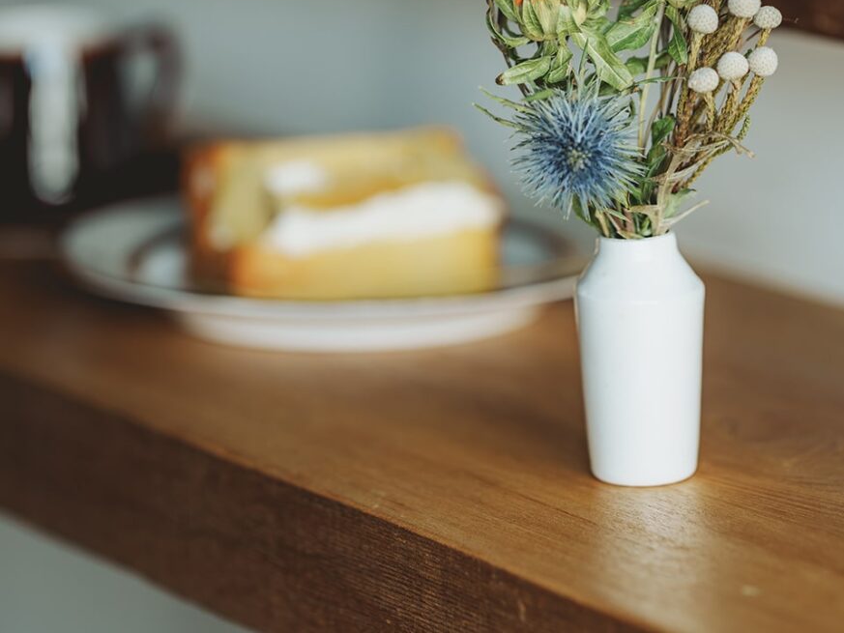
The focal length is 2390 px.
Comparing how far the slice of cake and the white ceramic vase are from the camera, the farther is the slice of cake.
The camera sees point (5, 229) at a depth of 112.9 cm.
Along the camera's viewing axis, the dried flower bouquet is 79.7 cm out.
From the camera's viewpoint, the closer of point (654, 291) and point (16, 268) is point (654, 291).
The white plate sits 100.2 cm from the camera.
